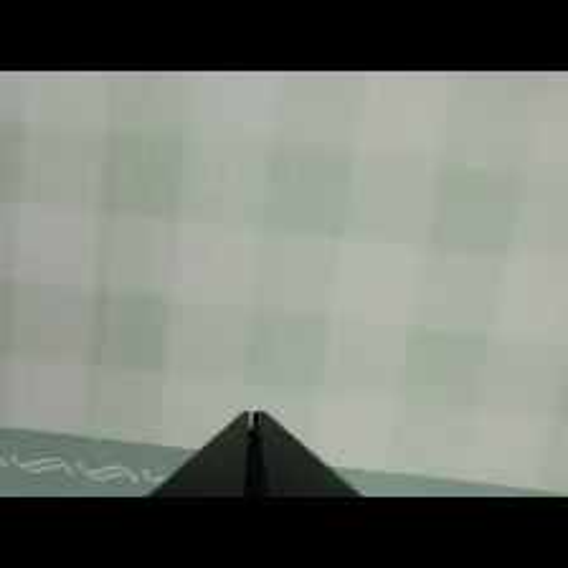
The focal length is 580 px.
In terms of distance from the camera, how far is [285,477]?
14.0cm

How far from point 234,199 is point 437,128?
10.6cm

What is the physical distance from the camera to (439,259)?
301mm

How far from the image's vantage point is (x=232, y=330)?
31.1cm

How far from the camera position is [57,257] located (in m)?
0.305

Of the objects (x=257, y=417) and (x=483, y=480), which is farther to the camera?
(x=483, y=480)

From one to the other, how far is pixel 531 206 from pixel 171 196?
0.599 ft

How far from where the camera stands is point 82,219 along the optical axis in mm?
302

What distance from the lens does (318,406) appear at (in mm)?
318

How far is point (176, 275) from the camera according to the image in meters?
0.306

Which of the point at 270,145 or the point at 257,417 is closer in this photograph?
the point at 257,417

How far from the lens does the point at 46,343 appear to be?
1.031 feet

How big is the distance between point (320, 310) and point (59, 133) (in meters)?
0.162

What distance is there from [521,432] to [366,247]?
0.134m

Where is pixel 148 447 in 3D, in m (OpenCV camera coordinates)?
(-0.055, 0.074, 0.325)

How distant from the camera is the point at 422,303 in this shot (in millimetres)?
305

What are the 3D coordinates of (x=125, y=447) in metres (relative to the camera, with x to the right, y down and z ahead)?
(-0.068, 0.074, 0.325)

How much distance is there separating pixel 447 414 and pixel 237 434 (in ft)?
0.606

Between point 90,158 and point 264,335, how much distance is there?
0.129 m

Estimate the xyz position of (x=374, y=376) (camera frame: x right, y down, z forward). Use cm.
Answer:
(6.9, 3.3, 31.4)
